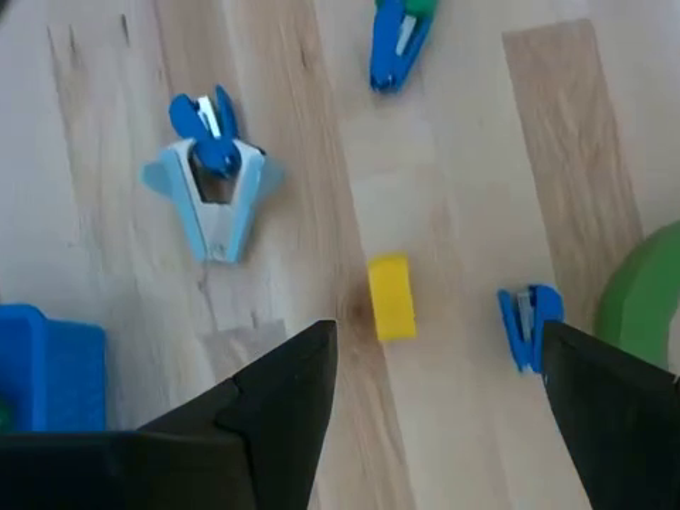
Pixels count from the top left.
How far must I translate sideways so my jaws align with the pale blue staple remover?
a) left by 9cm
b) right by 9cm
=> a)
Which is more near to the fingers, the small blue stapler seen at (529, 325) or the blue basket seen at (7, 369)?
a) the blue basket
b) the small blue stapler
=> b)
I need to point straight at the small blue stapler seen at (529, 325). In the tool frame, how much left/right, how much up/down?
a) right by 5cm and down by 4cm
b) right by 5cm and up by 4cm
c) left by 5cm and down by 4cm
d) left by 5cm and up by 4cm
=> a)
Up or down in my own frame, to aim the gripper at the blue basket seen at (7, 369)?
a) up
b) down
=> b)
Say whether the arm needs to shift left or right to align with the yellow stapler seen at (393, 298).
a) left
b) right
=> a)
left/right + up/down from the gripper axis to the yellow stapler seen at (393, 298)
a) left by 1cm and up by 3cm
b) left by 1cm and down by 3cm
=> b)
